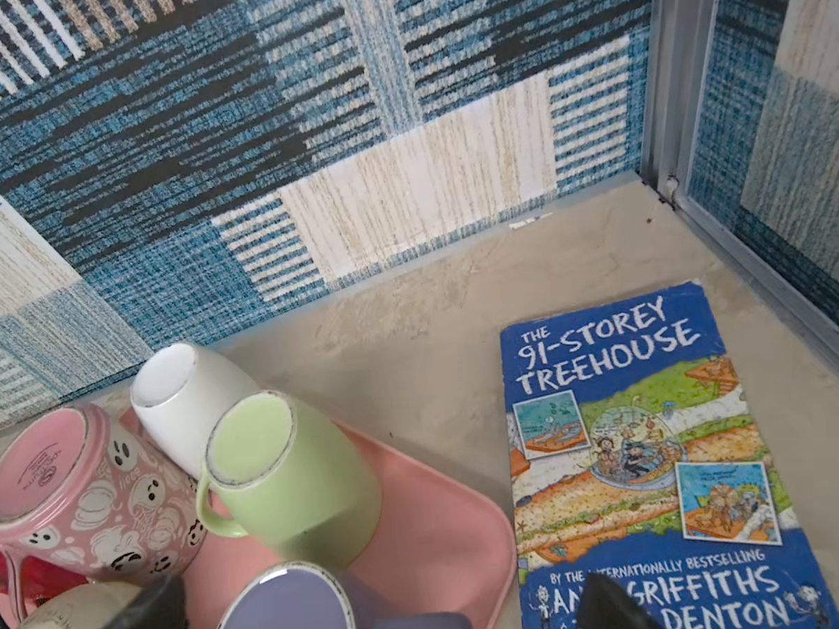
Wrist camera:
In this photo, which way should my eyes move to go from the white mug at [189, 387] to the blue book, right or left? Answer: Right
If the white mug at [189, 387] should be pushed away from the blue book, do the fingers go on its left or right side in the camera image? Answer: Right
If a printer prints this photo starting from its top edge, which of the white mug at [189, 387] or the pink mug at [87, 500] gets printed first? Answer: The white mug
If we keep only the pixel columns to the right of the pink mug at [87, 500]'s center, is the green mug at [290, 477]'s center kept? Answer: Yes
